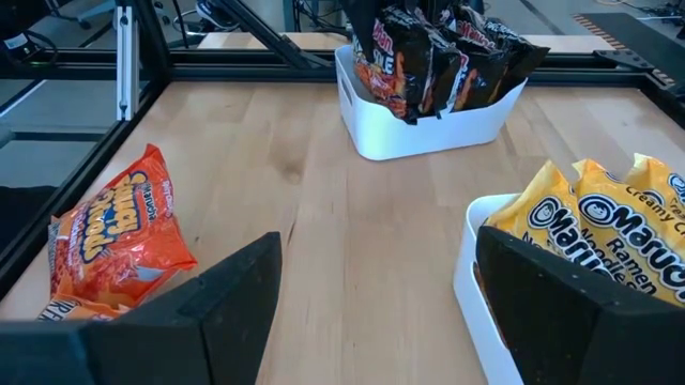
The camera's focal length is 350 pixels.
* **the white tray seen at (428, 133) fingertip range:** 29.5 centimeters
